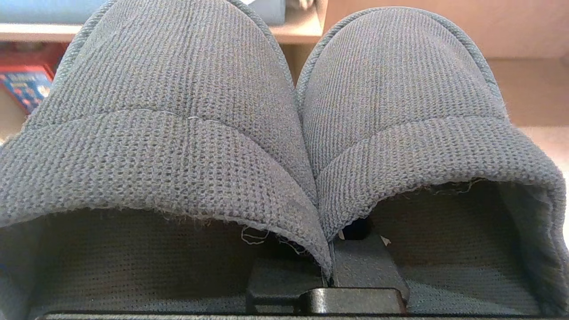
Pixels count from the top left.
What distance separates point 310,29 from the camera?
Maybe 20.8 inches.
